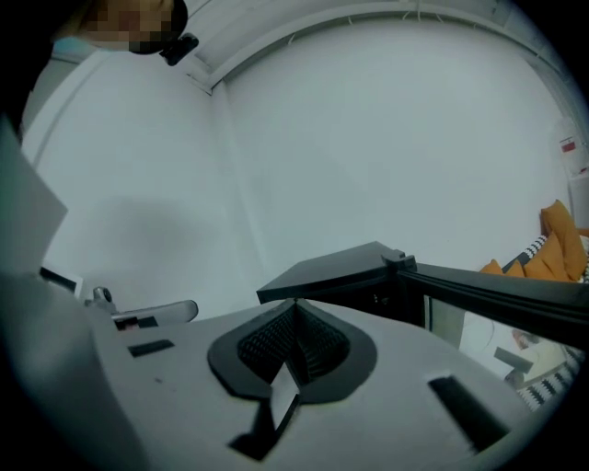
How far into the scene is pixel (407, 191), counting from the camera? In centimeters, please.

49.1cm

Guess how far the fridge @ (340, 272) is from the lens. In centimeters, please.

30.7cm

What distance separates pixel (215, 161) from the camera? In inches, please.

31.2in

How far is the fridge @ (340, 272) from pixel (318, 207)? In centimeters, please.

38.6cm

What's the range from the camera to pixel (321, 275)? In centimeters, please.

33.5cm

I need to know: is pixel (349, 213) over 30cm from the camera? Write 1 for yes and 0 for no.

1

